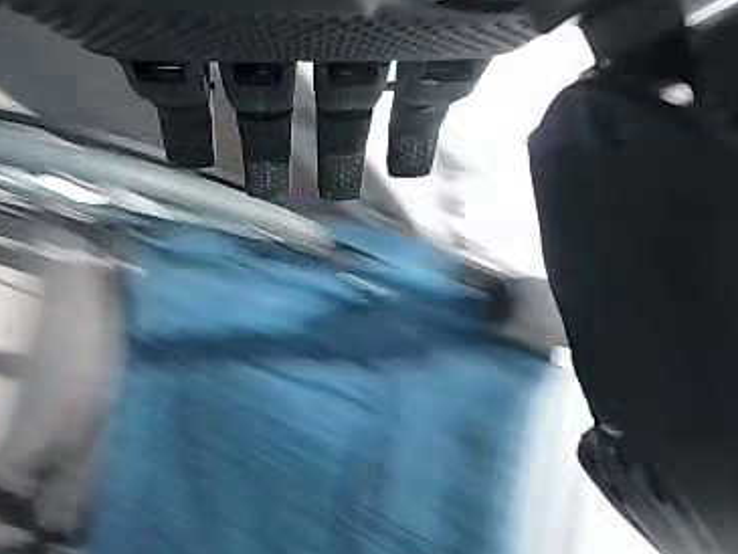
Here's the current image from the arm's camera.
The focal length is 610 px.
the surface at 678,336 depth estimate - 7.4 centimeters
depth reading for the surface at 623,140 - 6.8 centimeters
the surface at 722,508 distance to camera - 7.9 centimeters
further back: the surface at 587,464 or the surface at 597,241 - the surface at 587,464
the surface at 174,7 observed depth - 6.4 centimeters
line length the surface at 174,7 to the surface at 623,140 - 5.0 centimeters
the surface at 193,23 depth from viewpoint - 6.8 centimeters
